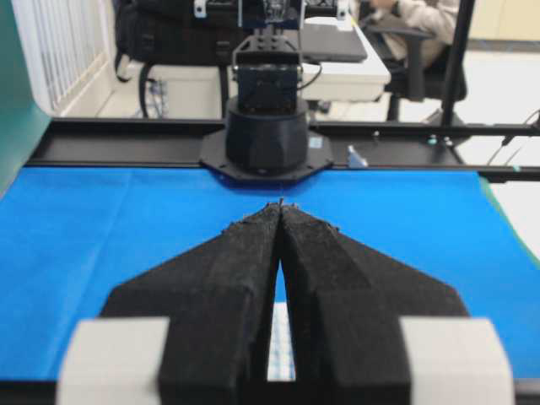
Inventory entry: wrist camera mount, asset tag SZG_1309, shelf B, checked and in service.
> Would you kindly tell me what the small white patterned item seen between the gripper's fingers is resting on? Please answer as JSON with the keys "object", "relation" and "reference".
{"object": "small white patterned item", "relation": "on", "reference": "blue work surface"}
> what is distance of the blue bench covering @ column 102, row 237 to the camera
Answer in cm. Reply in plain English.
66.9cm, roughly.
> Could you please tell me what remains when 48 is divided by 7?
A remainder of 6
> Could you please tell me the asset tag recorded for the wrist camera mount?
SZG_1309
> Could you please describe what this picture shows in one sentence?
A black two-fingered gripper with pale tips reaches over a blue work surface with a small white patterned item between its fingers, while a black robot base, a desk and a seated person are visible behind.
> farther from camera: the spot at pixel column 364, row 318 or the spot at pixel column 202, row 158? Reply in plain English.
Probably the spot at pixel column 202, row 158.
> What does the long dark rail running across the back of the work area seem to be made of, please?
Metal
